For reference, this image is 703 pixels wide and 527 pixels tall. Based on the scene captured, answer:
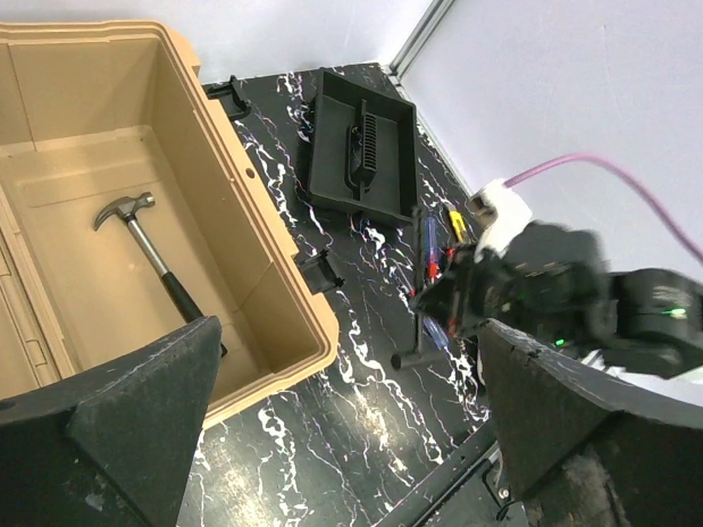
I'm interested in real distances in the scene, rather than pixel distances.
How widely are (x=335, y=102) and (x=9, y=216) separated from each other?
60.4 centimetres

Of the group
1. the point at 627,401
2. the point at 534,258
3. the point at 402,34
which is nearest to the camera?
the point at 627,401

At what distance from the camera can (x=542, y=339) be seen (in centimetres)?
40.2

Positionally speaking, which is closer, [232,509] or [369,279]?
[232,509]

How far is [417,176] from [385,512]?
54.0cm

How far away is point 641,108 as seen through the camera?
0.692 meters

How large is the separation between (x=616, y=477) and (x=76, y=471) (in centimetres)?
8.8

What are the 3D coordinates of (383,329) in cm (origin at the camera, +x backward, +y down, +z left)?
(-68.9, 10.3, -5.0)

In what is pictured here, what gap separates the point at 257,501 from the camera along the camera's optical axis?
0.516 meters

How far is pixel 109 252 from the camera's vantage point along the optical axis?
1.813 ft

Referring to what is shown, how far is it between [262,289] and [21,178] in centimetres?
33.5

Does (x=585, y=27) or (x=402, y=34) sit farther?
(x=402, y=34)

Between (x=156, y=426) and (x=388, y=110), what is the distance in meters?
0.857

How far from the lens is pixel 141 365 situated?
0.098m

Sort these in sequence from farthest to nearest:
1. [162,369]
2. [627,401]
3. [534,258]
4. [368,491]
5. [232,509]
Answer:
[368,491]
[232,509]
[534,258]
[162,369]
[627,401]

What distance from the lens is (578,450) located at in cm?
8.0

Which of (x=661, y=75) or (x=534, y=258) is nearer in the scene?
(x=534, y=258)

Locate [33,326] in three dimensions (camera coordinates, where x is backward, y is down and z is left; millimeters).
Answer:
(-341, 49, 248)

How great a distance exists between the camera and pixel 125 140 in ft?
2.044

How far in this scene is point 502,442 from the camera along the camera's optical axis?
4.81 inches

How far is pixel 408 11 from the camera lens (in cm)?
85.9

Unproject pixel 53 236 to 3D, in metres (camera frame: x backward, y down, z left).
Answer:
(-0.531, -0.032, 0.360)

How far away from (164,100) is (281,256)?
282 mm
